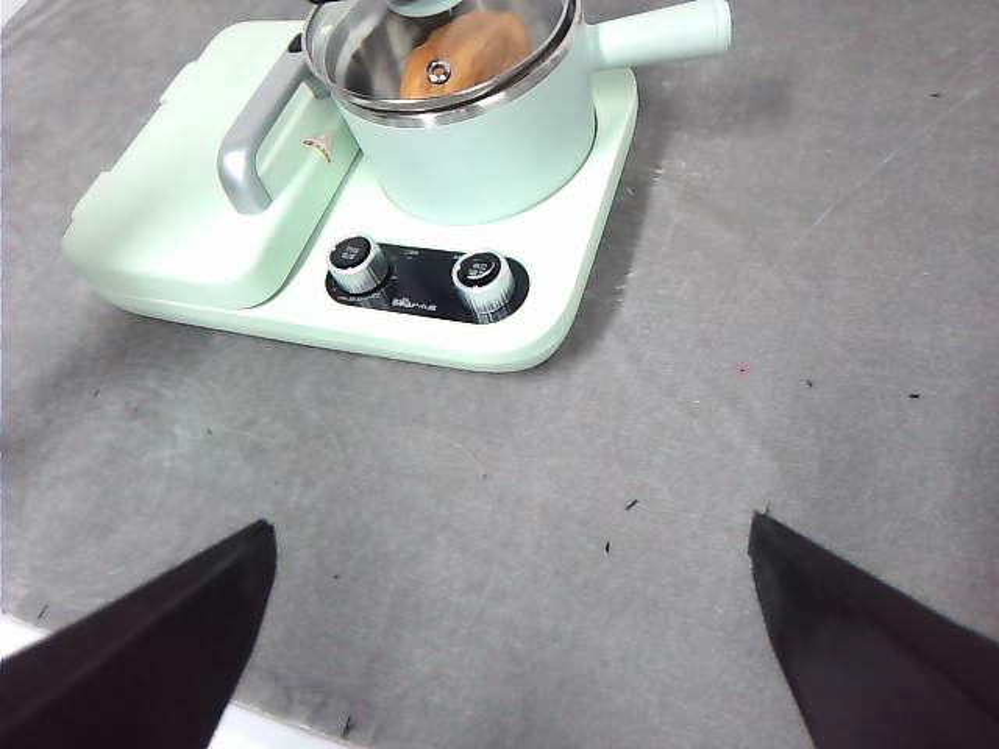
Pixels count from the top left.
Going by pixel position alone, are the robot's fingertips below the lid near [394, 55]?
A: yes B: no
A
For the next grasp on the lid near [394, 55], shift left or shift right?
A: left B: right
A
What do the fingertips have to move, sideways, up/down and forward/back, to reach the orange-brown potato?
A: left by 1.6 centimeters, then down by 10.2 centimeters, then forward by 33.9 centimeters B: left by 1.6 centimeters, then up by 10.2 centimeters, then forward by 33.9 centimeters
B
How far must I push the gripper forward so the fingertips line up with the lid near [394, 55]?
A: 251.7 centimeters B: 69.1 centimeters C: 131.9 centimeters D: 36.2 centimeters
D
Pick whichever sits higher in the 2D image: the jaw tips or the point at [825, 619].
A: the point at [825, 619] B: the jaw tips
B
